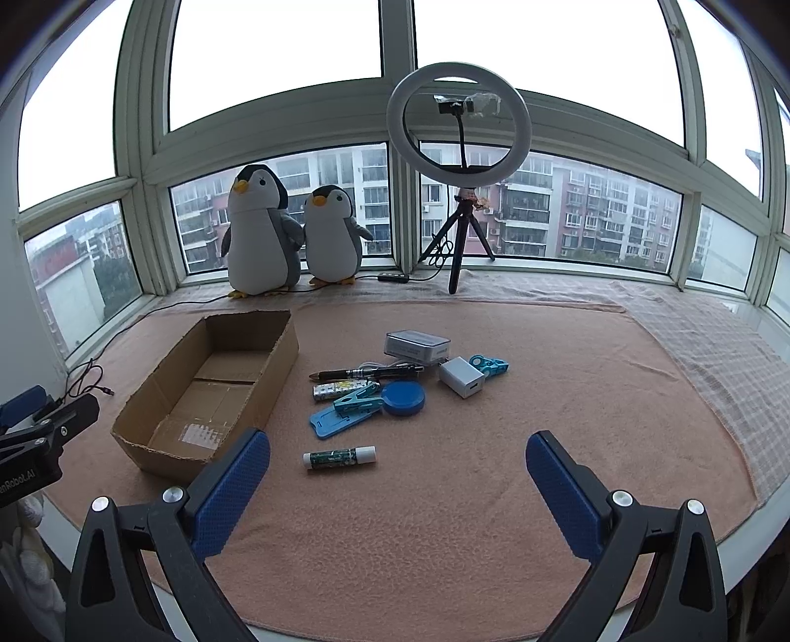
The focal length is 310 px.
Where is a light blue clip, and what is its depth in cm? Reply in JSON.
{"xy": [489, 366], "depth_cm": 37.8}
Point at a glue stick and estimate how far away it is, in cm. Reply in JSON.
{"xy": [366, 453], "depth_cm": 27.5}
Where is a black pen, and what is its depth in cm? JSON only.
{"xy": [401, 371], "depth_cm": 36.6}
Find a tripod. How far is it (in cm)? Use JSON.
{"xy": [464, 213], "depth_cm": 57.6}
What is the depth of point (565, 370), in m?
0.38
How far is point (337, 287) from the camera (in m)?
0.65
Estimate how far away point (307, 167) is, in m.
0.62
